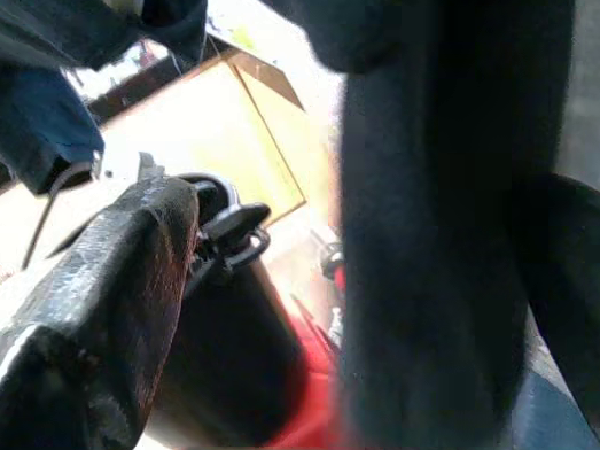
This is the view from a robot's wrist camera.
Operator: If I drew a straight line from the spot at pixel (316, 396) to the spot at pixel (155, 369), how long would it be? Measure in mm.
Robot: 583 millimetres
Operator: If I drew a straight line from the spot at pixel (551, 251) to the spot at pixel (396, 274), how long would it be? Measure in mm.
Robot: 28 millimetres
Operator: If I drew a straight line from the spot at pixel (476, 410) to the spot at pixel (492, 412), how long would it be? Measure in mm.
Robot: 4 millimetres
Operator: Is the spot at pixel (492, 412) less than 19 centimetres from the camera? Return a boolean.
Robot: True
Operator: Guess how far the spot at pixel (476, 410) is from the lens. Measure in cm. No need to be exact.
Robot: 11 centimetres
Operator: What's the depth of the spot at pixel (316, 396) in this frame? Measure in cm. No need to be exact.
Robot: 62 centimetres
